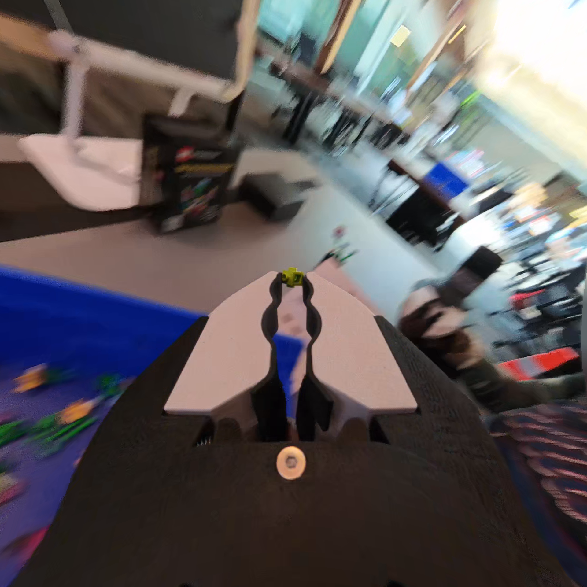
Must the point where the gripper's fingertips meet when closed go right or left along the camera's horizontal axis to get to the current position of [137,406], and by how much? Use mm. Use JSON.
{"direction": "left", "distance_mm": 40}

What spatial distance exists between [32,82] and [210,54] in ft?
7.21

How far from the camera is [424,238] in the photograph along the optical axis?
217.6cm

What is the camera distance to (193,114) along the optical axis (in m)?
2.39

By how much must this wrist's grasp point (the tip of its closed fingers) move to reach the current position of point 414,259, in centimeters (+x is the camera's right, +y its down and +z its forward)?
(39.0, -10.2, 65.2)

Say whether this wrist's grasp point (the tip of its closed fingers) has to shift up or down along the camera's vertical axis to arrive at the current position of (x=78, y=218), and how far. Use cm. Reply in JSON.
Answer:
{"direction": "up", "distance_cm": 8.4}

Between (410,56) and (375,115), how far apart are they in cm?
230.3

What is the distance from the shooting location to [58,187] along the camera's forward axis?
321 mm

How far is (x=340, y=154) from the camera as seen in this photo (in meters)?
4.08

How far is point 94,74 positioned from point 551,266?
5.72 m

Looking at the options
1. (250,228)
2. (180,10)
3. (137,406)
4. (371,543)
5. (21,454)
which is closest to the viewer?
(371,543)

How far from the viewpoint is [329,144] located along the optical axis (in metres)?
4.09

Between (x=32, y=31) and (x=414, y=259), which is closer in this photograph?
(x=32, y=31)

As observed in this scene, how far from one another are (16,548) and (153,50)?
0.46 m

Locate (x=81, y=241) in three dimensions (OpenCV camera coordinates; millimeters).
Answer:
(-251, -61, 292)

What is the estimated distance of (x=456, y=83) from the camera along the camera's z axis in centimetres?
468.6

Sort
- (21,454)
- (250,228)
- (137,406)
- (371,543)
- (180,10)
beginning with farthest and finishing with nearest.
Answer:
(250,228) > (180,10) > (21,454) > (137,406) > (371,543)

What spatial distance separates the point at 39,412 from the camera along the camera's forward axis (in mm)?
186

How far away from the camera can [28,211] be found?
11.19 inches

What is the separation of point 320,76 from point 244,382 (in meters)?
3.21

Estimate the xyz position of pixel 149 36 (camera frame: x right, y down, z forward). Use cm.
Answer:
(-16.3, -29.1, 27.8)

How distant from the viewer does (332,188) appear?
0.84 meters

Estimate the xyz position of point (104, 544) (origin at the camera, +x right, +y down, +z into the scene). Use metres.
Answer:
(-0.030, 0.040, 0.040)

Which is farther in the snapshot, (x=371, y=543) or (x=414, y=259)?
(x=414, y=259)

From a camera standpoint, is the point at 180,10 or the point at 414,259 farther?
the point at 414,259

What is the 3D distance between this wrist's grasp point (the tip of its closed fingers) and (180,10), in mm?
380

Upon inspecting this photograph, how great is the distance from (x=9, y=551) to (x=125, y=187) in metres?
0.40
